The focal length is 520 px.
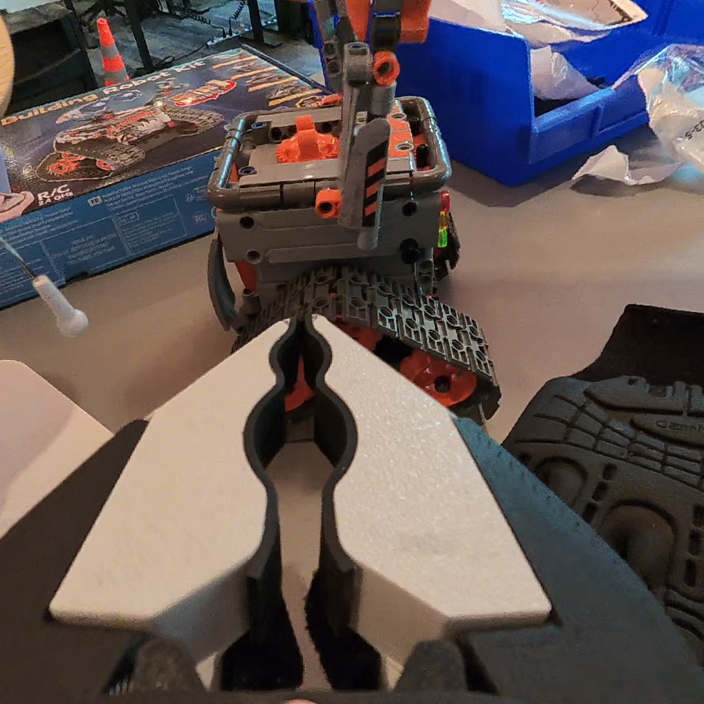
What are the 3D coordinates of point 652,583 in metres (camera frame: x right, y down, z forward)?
(0.097, 0.077, 0.178)

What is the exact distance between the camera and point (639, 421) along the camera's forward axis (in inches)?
8.93

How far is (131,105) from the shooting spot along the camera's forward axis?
0.45 metres

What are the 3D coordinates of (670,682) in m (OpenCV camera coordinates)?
(0.034, 0.037, 0.059)

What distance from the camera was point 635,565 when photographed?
0.593ft

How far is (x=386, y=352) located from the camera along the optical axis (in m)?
0.26

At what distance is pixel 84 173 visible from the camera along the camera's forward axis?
359mm

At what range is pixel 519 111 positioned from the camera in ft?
1.21

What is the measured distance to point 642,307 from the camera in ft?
0.92

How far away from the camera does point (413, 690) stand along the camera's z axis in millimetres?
55

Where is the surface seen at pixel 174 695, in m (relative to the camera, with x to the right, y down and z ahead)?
(-0.018, 0.035, 0.049)

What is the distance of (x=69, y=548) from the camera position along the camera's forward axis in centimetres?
6.7
